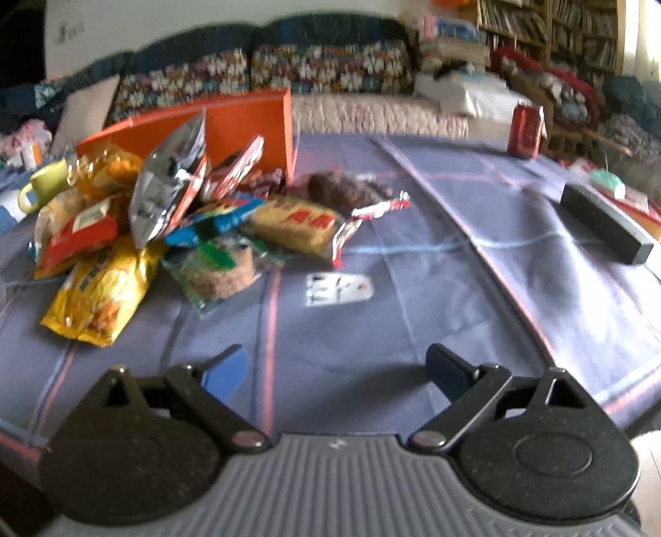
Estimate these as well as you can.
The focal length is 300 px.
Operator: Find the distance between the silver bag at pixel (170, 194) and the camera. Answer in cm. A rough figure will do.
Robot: That's 17 cm.
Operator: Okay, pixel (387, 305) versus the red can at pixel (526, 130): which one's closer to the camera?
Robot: Pixel (387, 305) sits closer.
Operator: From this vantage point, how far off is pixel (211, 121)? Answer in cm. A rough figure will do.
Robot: 28 cm or so.
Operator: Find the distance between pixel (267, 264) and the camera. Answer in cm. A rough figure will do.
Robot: The depth is 22 cm.
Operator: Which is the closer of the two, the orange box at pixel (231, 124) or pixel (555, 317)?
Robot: Pixel (555, 317), it seems.
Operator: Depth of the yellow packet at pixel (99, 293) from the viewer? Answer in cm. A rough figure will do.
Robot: The depth is 17 cm.
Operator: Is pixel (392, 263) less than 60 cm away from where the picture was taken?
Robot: Yes
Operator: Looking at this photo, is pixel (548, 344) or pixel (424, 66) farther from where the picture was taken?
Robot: Probably pixel (424, 66).
